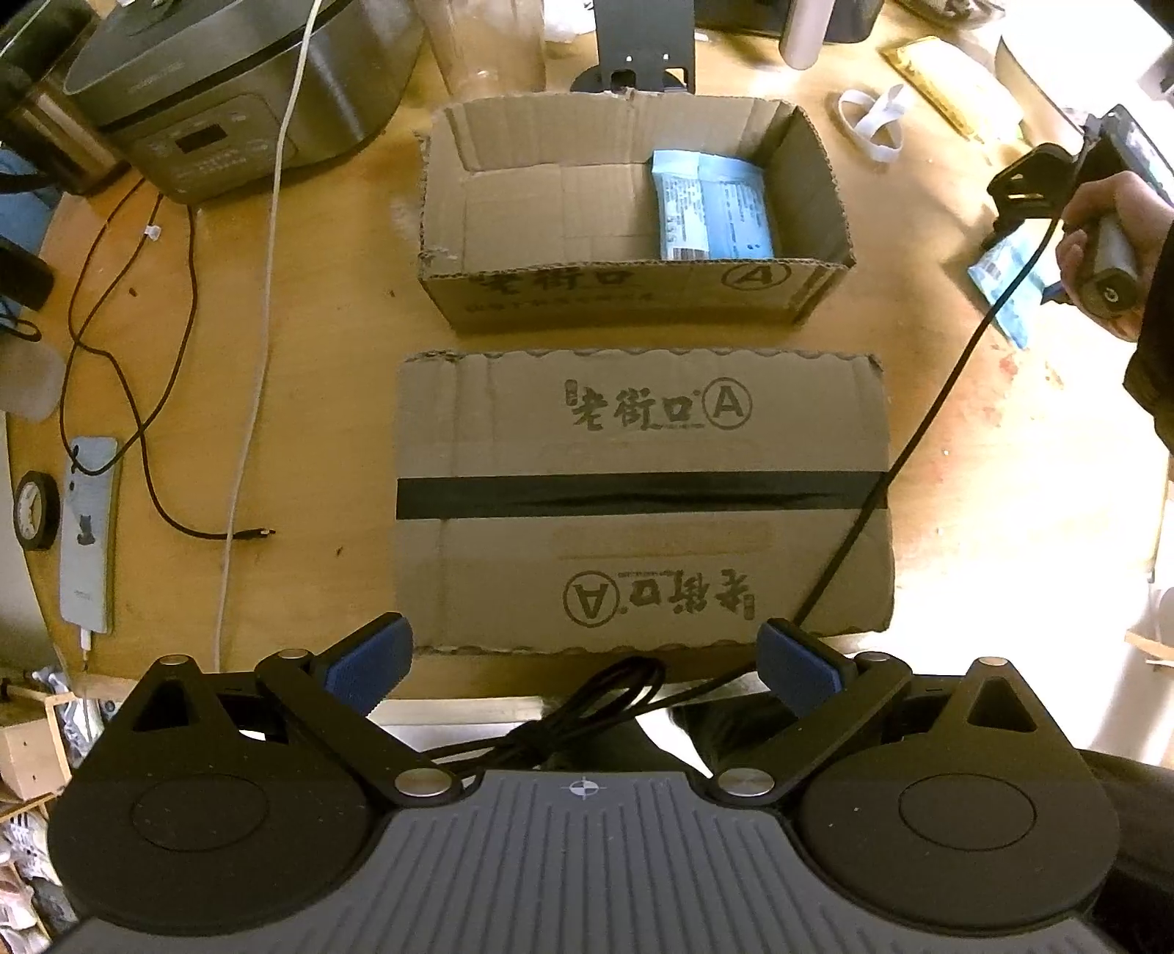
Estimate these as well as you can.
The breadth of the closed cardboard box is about 12.5 cm.
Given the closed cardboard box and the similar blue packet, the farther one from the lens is the similar blue packet.
